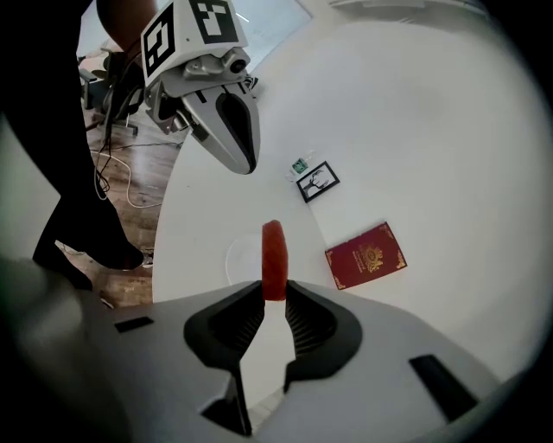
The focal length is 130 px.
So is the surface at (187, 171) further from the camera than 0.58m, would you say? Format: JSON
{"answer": false}
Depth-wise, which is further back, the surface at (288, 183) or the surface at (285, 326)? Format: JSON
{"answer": "surface at (288, 183)"}
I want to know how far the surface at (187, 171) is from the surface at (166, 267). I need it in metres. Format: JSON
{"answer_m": 0.223}
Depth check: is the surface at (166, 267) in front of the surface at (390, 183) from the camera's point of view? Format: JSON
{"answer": true}
